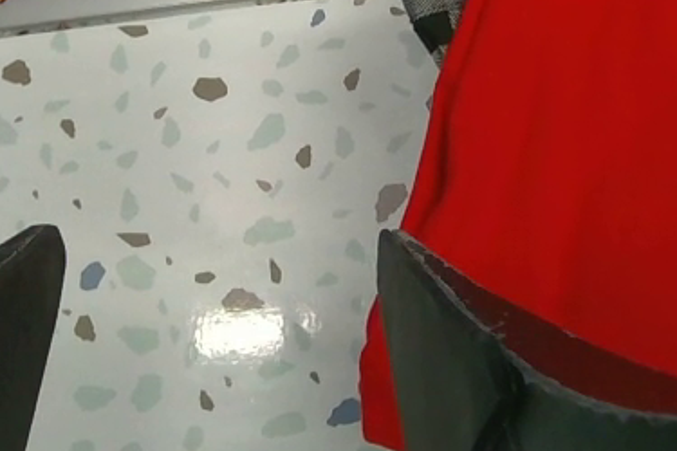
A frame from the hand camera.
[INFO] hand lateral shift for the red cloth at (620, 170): 12.5 centimetres to the right
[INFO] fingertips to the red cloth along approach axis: 5.7 centimetres
